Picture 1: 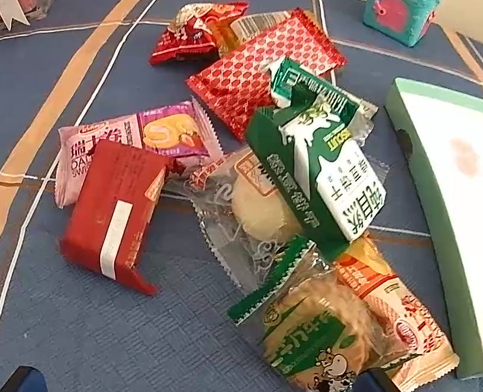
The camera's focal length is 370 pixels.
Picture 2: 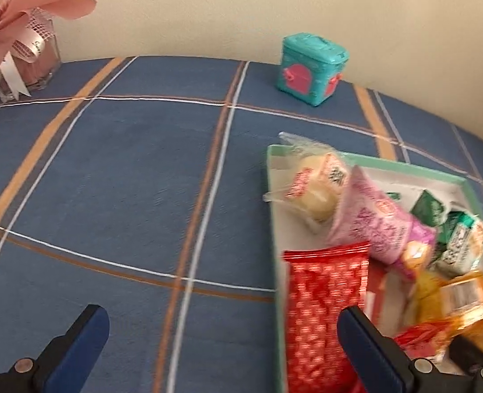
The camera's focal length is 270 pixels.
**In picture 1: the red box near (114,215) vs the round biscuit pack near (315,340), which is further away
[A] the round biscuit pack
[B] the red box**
[B] the red box

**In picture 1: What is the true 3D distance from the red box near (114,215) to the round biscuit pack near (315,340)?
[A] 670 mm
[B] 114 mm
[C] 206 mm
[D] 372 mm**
[B] 114 mm

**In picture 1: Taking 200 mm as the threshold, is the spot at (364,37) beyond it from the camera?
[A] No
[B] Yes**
[B] Yes

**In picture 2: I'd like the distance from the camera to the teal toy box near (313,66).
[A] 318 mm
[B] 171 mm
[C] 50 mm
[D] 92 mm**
[A] 318 mm

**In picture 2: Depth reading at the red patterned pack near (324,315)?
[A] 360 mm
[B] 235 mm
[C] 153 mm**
[C] 153 mm

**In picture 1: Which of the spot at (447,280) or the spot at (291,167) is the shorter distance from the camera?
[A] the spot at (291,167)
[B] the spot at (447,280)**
[A] the spot at (291,167)

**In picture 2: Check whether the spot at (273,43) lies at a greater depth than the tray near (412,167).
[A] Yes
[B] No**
[A] Yes

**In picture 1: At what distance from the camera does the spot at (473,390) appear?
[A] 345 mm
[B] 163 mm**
[B] 163 mm

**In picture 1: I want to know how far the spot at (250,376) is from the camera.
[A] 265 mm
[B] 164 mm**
[B] 164 mm

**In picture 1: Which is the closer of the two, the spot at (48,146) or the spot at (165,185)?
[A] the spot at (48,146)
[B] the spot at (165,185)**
[B] the spot at (165,185)

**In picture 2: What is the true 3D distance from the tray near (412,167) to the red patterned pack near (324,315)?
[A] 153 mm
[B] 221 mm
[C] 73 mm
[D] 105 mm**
[B] 221 mm

